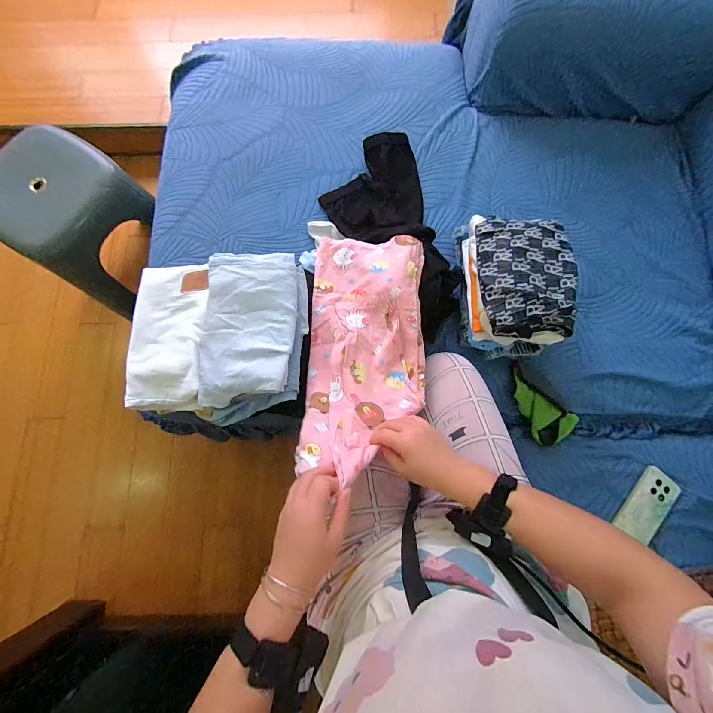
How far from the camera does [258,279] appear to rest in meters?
0.58

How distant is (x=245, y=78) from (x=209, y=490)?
3.959 feet

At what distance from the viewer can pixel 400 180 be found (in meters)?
0.82

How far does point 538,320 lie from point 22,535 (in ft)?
5.53

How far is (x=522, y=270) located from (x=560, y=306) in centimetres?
9.0

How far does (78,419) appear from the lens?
1135mm

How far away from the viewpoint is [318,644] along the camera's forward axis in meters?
0.38

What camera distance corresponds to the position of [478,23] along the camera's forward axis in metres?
0.84

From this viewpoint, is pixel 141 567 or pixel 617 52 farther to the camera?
pixel 141 567

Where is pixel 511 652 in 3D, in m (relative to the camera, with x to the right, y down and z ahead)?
(0.113, 0.216, 0.247)

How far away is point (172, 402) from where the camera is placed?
0.60 m

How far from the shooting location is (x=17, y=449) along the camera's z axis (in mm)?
1116

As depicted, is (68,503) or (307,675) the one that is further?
(68,503)

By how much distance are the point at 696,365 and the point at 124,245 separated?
5.303 ft

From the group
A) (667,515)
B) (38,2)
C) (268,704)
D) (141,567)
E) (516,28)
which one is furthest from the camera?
(38,2)

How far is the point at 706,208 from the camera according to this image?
32.58 inches

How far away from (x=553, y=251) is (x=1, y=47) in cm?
240.2

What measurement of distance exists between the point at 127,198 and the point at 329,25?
4.619 ft

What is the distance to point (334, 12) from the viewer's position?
1.55 meters

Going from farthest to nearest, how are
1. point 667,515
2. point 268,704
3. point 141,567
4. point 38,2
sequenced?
point 38,2
point 141,567
point 667,515
point 268,704

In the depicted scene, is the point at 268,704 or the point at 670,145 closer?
the point at 268,704

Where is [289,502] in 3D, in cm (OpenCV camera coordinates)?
(-8.0, 17.5, 40.6)

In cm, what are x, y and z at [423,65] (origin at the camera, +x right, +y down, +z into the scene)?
(17.9, -77.4, 90.3)
